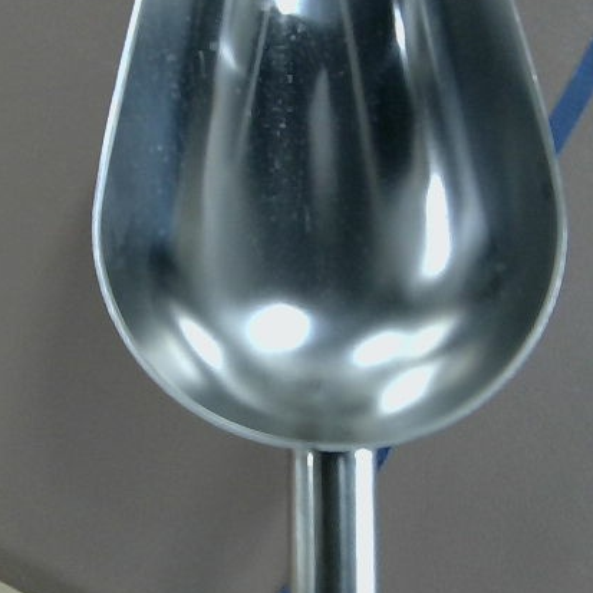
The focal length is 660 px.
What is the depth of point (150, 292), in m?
0.134
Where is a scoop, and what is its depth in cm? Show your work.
Location: (332, 221)
Edge pixels: (106, 301), (553, 301)
Size in the image = 553 − 106 = 447 px
Physical size ≈ 8.8 cm
Depth = focal length × physical size / size in the image = 660 × 8.8 / 447 = 13.0 cm
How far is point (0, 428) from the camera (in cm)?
24.8
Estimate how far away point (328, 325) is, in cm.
13.4
